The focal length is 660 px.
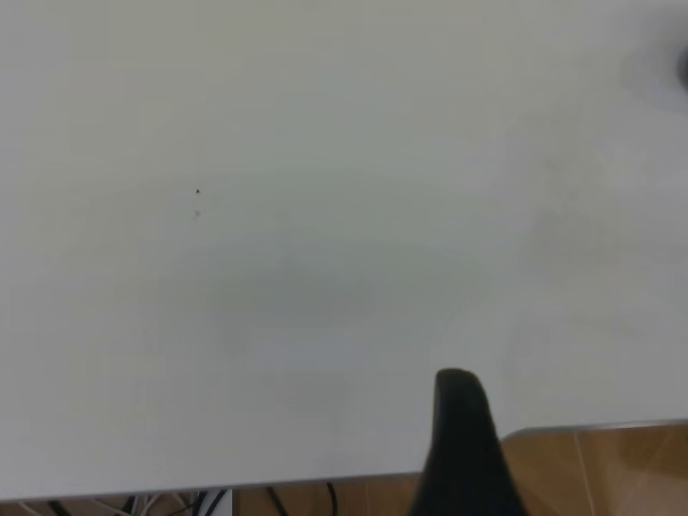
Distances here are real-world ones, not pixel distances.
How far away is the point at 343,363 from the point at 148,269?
0.559 ft

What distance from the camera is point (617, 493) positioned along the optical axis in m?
1.48

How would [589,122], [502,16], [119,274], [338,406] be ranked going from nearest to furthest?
[338,406] → [119,274] → [589,122] → [502,16]

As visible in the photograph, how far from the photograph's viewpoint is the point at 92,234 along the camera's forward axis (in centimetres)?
52.9

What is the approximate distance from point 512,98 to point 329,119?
0.17 meters

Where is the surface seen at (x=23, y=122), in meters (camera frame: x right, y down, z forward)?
(-0.283, -0.124, 0.574)

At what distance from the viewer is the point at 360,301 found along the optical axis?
1.669ft

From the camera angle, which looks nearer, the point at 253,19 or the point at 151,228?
the point at 151,228

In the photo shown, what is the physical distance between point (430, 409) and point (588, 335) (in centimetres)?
42.5

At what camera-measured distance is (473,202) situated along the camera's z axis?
54.8 centimetres

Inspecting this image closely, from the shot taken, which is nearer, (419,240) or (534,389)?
(534,389)

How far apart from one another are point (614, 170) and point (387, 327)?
9.53 inches

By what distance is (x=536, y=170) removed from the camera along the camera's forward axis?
1.843 ft

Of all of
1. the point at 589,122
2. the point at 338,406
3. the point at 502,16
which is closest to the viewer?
the point at 338,406

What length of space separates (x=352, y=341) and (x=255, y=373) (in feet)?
0.25

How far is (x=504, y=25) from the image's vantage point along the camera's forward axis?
630 millimetres

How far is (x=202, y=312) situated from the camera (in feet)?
1.65

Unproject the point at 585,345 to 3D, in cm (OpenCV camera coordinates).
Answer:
(17.5, 6.0, 49.6)

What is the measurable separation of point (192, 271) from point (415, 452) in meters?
0.44

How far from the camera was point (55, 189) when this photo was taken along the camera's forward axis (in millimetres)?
545

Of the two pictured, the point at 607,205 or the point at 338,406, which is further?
the point at 607,205

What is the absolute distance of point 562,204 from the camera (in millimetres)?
548

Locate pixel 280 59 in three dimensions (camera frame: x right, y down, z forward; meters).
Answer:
(-0.065, -0.190, 0.608)
